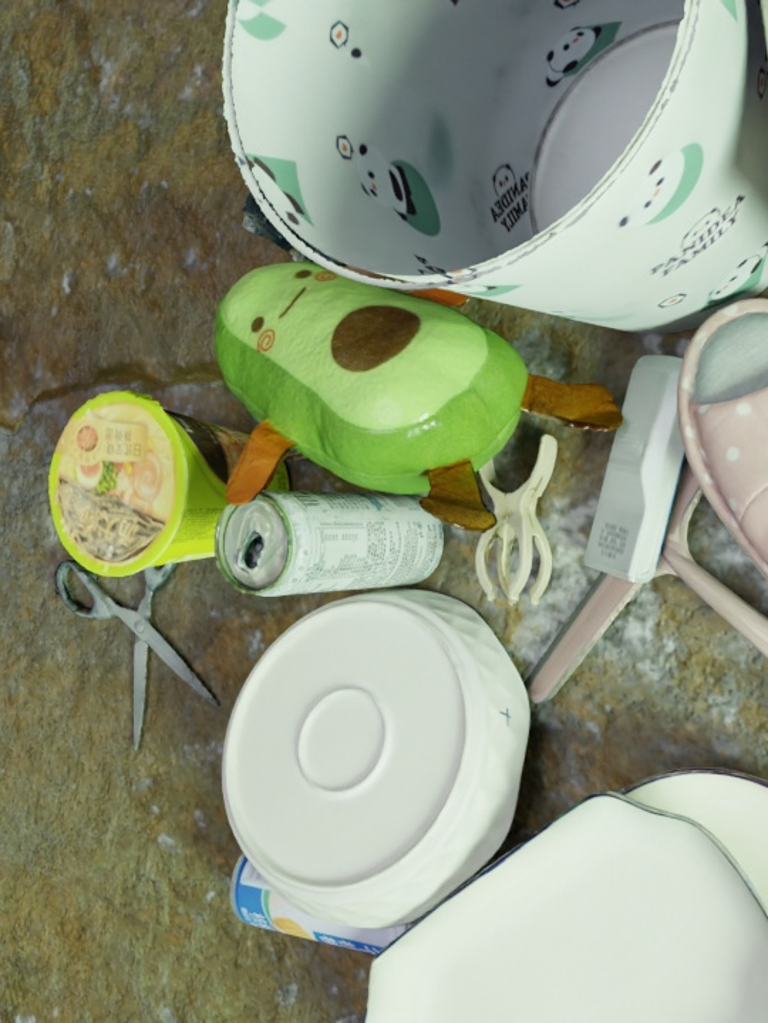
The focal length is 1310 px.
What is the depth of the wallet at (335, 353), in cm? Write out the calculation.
Endpoints: (328, 271), (328, 467)
Real span: about 12.6 cm
Span in pixels = 467 - 271 = 196 px
Distance from the camera = focal length * real span / span in pixels = 1310 * 12.6 / 196 = 84.2 cm
